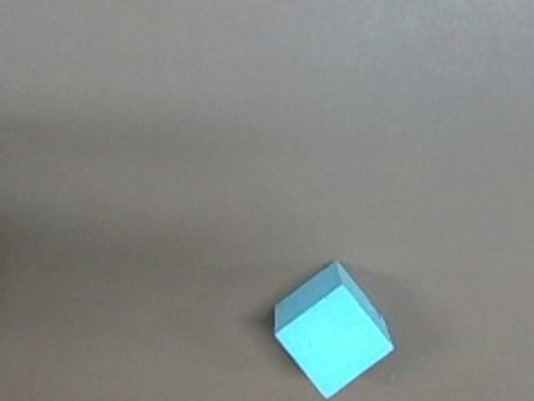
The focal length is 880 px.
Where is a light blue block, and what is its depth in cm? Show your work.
Position in the image: (332, 327)
Edges: (300, 289), (362, 372)
Span in pixels = sqrt((362 - 300)**2 + (372 - 289)**2) = 104 px
Real span ~ 7.1 cm
Distance from the camera = focal length * real span / span in pixels = 880 * 7.1 / 104 = 60.1 cm
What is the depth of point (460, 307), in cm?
65.0
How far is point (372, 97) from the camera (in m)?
0.63
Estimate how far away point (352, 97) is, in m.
0.63
